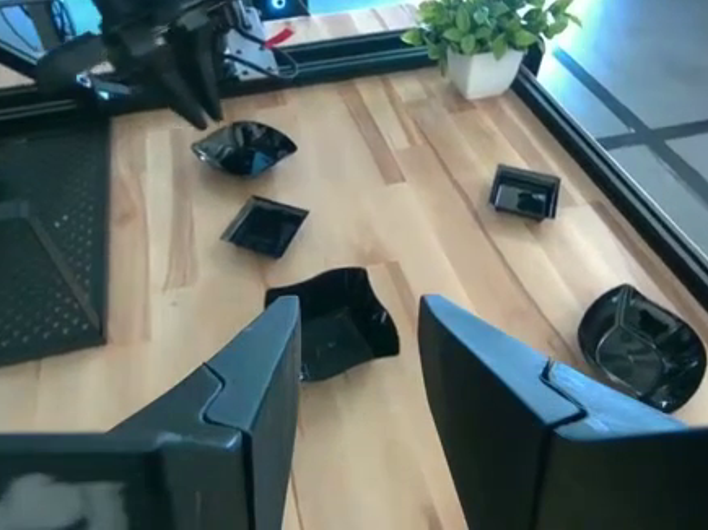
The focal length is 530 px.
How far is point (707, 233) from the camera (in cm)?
160.4
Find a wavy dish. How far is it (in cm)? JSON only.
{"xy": [244, 147], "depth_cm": 56.0}
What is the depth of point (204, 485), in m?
0.044
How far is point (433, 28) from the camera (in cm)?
59.7
